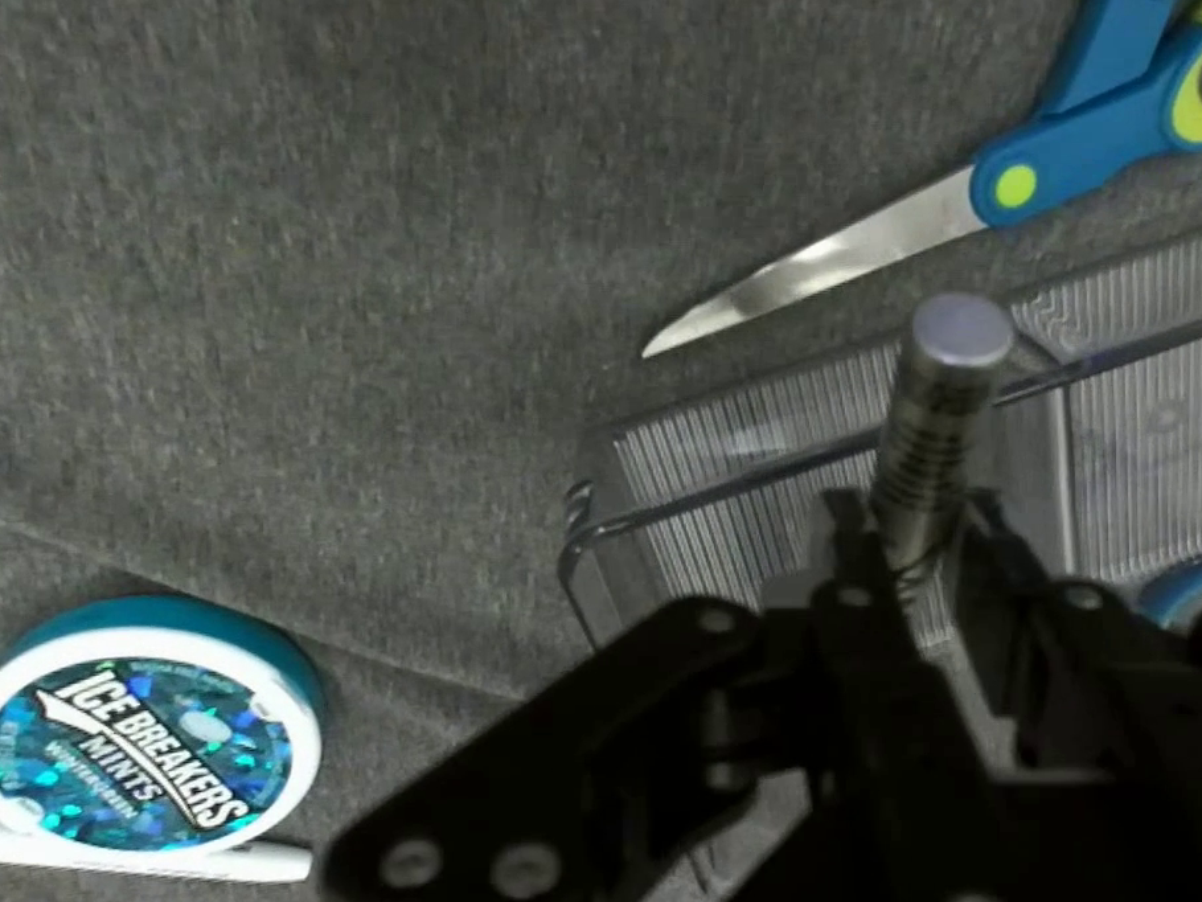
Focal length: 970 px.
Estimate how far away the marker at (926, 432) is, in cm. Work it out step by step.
True size ~ 1.4 cm
Endpoints: (884, 420), (969, 445)
Apparent size = sqrt((969 - 884)**2 + (445 - 420)**2) = 89 px
Distance from the camera = focal length * true size / apparent size = 970 * 1.4 / 89 = 15.3 cm
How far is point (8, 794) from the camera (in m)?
0.238
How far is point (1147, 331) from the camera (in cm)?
25.9
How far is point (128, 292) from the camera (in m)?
0.201
